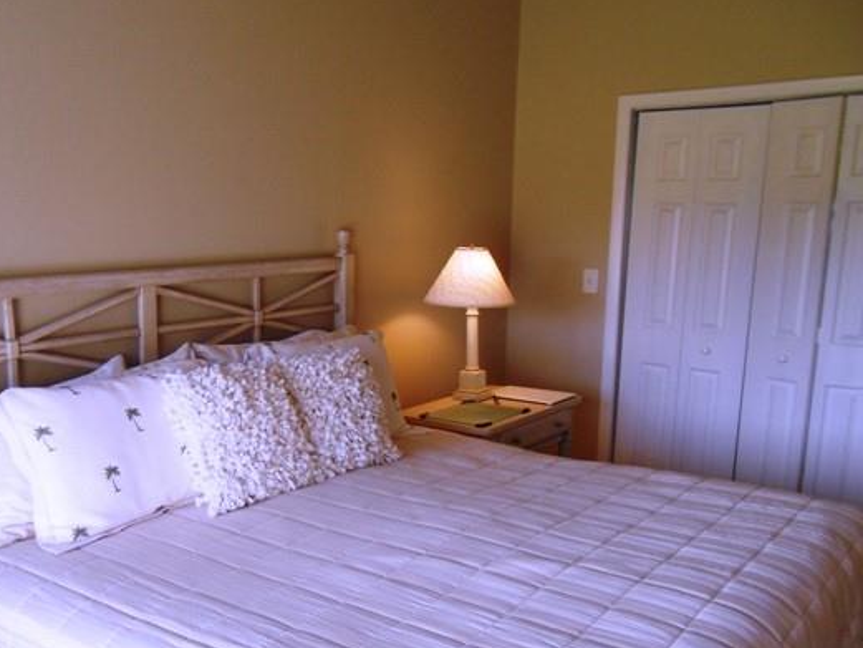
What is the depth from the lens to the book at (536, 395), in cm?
405.0
